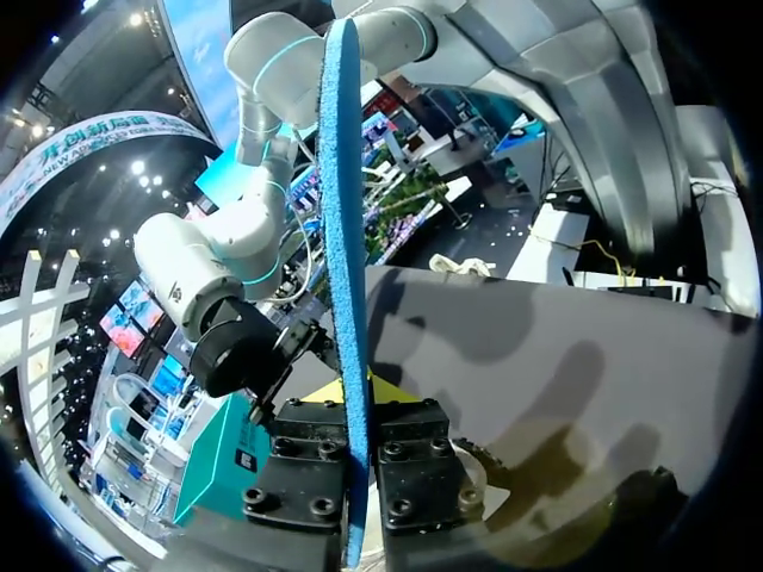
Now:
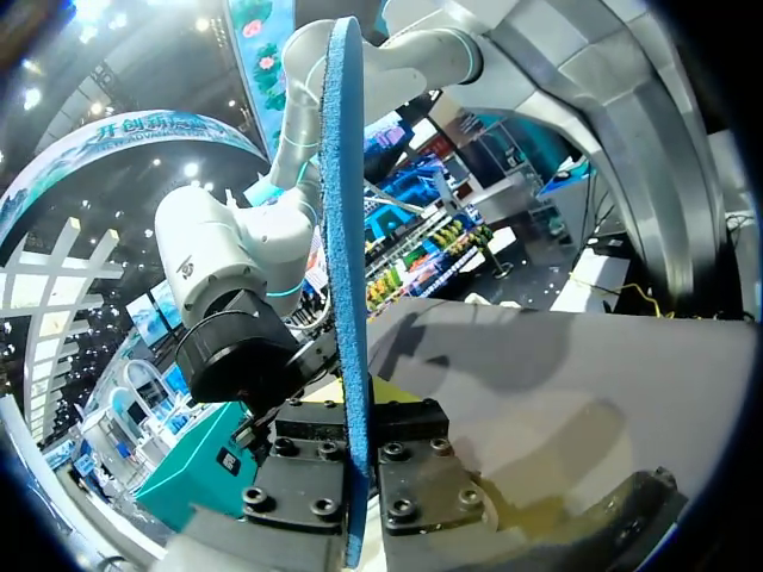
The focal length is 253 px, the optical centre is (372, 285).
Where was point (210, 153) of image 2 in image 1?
[154, 146]
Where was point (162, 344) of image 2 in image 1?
[141, 351]
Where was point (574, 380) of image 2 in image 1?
[538, 347]
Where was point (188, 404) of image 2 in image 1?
[181, 405]
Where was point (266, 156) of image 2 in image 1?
[211, 137]
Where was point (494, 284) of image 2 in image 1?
[455, 234]
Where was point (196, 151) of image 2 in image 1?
[140, 148]
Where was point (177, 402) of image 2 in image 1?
[169, 406]
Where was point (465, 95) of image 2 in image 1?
[418, 73]
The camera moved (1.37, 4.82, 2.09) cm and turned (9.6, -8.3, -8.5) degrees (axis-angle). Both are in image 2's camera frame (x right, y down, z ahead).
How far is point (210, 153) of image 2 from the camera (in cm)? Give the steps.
Same point in image 1: (154, 146)
Lens distortion: too large to triangulate
Depth: about 356.9 cm
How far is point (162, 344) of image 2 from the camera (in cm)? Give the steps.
Same point in image 1: (141, 351)
Lens distortion: too large to triangulate
Depth: about 484.6 cm
